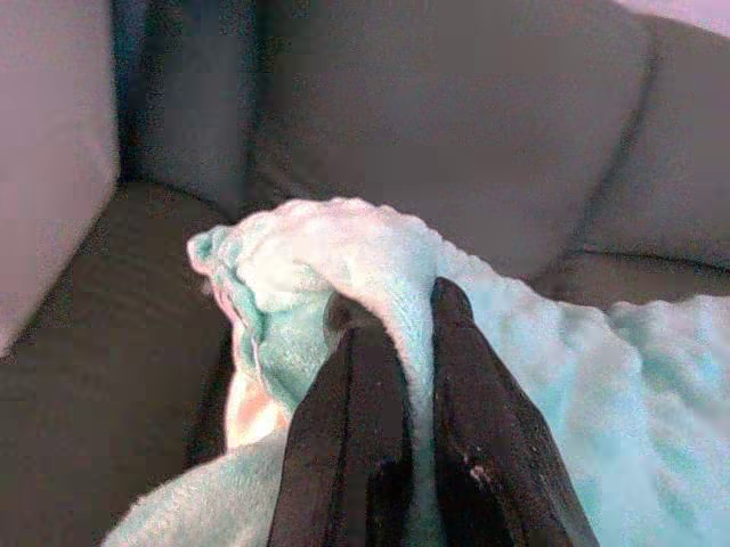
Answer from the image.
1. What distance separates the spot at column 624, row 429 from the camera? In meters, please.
Around 0.106 m.
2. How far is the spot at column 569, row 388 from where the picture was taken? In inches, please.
It's about 4.5 in away.
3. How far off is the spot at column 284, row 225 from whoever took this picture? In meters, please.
0.126 m from the camera.
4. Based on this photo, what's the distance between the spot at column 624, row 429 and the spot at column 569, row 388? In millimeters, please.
About 14 mm, straight-line.
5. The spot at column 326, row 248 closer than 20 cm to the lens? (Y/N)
Y
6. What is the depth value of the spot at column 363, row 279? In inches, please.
3.4 in.
